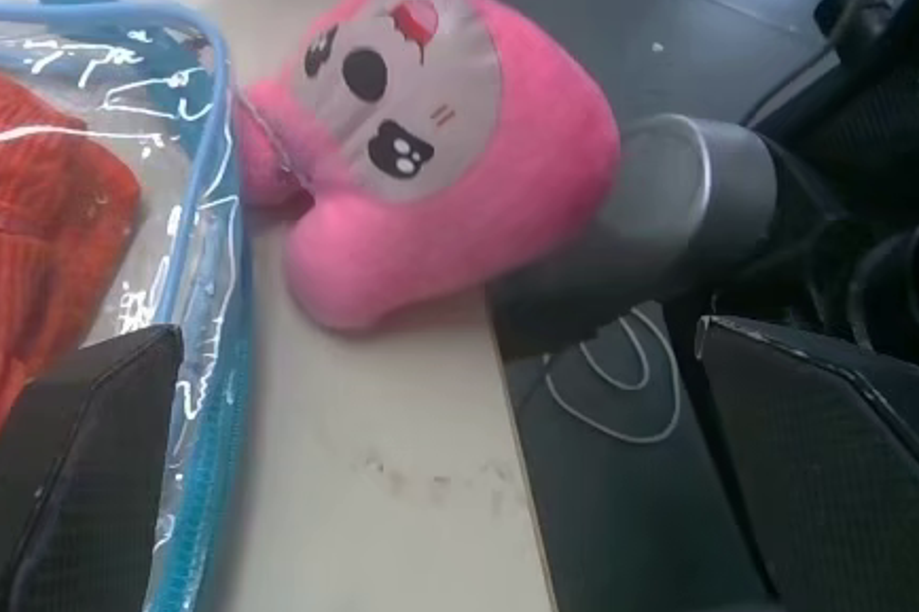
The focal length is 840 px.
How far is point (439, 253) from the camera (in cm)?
21.7
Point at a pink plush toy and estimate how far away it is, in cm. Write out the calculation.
Pixel: (449, 145)
Edges: (289, 282), (544, 34)
Span in pixels = √((544 − 289)² + (282 − 34)²) = 356 px
Real span ≈ 9.1 cm
Depth = focal length × real span ÷ span in pixels = 840 × 9.1 ÷ 356 = 21.5 cm
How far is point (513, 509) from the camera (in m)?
0.212
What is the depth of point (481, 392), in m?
0.226
